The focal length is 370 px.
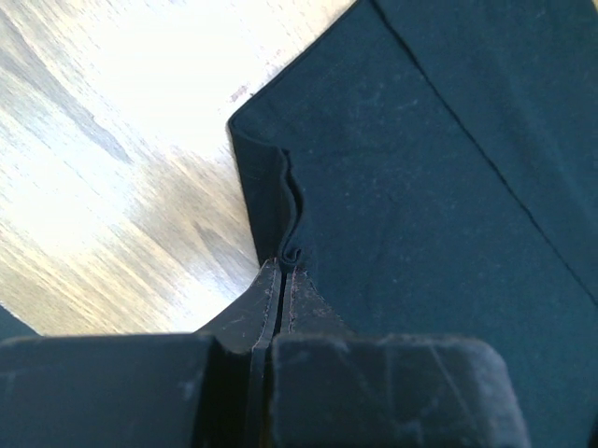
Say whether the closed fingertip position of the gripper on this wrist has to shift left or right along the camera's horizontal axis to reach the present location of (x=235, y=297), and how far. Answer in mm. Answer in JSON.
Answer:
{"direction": "left", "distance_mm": 35}

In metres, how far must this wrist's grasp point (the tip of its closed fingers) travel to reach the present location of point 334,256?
0.097

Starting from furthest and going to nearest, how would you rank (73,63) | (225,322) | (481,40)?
(481,40), (73,63), (225,322)

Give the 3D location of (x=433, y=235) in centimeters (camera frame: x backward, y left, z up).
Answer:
(-26.3, -9.5, -0.5)

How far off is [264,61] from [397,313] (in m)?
0.191

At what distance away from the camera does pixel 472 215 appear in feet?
0.882

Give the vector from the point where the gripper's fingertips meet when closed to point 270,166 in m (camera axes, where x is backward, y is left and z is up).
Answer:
(-0.065, 0.012, 0.053)

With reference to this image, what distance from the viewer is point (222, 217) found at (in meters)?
0.216

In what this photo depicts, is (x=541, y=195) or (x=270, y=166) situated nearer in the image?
(x=270, y=166)

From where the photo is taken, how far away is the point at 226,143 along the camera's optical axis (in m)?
0.208

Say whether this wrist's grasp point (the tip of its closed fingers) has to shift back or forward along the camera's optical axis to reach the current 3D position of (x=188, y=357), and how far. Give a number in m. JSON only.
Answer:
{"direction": "back", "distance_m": 0.114}

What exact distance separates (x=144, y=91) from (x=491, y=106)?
22.5cm

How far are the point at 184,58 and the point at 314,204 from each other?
0.110 metres

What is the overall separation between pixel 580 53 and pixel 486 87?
3.42 inches

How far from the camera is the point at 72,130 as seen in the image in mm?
185

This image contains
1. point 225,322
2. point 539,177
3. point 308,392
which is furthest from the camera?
point 539,177

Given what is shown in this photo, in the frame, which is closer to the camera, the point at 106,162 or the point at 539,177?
the point at 106,162

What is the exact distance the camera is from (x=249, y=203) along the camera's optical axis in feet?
0.712

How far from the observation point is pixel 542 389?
1.090 feet

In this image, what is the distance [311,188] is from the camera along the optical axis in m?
0.229

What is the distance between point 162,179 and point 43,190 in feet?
0.192

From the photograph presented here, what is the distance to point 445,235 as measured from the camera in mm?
266

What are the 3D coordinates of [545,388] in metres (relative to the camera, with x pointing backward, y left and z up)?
(-0.333, -0.224, -0.147)

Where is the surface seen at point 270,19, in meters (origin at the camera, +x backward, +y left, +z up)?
(-0.201, 0.017, 0.117)

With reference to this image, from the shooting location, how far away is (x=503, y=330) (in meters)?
0.303

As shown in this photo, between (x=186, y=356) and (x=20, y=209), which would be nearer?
(x=186, y=356)

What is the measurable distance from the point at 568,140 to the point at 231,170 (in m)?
0.260
